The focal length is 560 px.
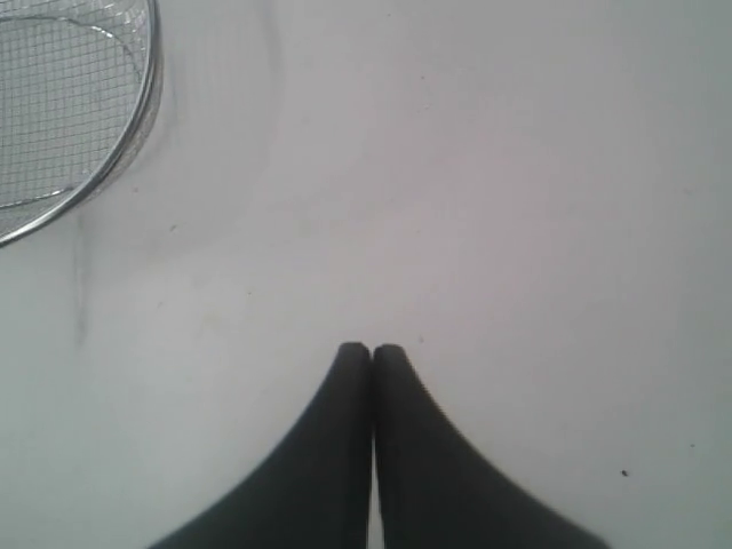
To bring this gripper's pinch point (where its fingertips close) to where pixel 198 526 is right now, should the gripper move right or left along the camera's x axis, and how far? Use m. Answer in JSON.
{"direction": "left", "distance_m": 0.018}

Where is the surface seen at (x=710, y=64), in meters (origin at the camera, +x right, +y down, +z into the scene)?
(0.173, -0.093, 0.284)

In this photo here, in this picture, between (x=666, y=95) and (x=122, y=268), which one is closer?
(x=666, y=95)

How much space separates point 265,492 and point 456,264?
233 millimetres

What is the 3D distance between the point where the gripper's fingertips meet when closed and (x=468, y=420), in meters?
0.179

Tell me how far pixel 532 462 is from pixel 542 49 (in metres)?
0.212

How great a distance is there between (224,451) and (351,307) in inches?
4.10

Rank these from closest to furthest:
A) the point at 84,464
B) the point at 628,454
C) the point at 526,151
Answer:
the point at 628,454
the point at 526,151
the point at 84,464

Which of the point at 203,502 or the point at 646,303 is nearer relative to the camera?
the point at 646,303

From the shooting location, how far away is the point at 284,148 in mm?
326

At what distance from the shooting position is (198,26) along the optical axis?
34.8 centimetres

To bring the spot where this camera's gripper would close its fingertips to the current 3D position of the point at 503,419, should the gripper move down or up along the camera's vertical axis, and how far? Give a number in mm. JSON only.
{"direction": "down", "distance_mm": 52}

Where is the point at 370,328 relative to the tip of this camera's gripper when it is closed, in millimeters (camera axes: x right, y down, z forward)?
(3, 10, 180)

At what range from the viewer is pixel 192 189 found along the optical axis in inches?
13.11

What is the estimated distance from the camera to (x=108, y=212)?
34.2cm

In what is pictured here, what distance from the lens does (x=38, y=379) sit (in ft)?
1.099

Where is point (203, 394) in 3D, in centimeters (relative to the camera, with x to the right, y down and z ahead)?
(-9.0, 8.0, 31.4)

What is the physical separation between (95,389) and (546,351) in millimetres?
251

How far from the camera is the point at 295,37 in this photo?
0.334 meters

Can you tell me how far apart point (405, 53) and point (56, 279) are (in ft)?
0.805

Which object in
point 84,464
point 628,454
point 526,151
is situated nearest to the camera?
point 628,454

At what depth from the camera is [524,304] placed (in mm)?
286

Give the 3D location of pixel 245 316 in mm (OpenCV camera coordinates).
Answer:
(-67, 37, 315)

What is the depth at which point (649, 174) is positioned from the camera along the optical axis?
11.12 inches

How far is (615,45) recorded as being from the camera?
29.5 cm

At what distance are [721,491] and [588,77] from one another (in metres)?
0.207

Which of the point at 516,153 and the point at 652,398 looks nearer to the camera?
the point at 652,398
